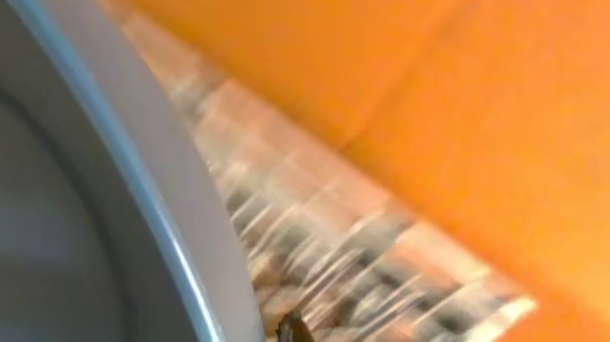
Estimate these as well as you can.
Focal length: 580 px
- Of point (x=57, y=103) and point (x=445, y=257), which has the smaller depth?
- Point (x=57, y=103)
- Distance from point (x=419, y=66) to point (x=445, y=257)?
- Approximately 16.7 cm
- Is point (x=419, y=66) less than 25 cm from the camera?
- No
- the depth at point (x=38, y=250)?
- Approximately 11.6 cm
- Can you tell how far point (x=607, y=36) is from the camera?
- Approximately 44.8 cm
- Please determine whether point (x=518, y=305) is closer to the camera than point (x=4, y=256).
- No
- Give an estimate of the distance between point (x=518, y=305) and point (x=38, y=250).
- Approximately 44.7 cm
